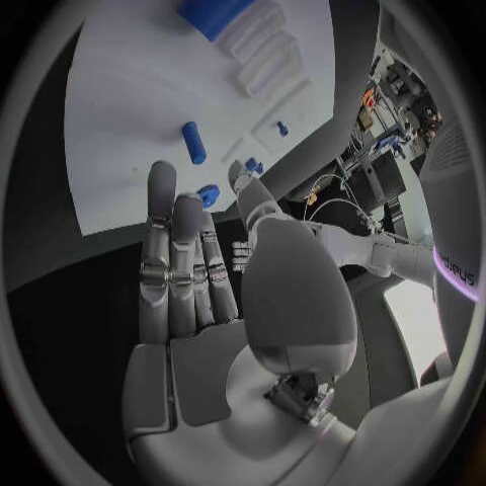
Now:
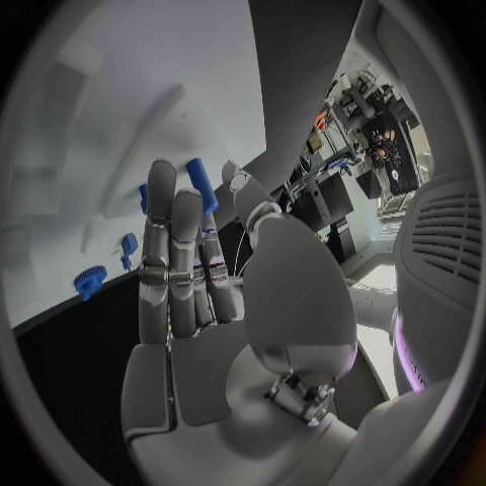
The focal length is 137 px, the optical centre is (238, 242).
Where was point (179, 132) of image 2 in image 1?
[303, 99]
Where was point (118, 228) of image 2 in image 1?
[251, 150]
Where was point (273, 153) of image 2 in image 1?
[337, 121]
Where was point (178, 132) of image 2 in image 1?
[302, 99]
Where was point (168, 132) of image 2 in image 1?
[300, 98]
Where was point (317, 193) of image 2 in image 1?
[370, 171]
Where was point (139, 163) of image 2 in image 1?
[285, 109]
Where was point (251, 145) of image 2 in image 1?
[326, 113]
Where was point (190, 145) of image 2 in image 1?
[303, 107]
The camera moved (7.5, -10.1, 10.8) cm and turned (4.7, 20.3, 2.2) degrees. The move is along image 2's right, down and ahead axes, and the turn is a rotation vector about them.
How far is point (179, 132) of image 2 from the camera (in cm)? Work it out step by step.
Same point in image 1: (303, 99)
Lens distortion: too large to triangulate
Depth by eye ≈ 8.3 cm
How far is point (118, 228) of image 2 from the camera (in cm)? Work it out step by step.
Same point in image 1: (251, 150)
Lens distortion: too large to triangulate
Depth by eye ≈ 12.2 cm
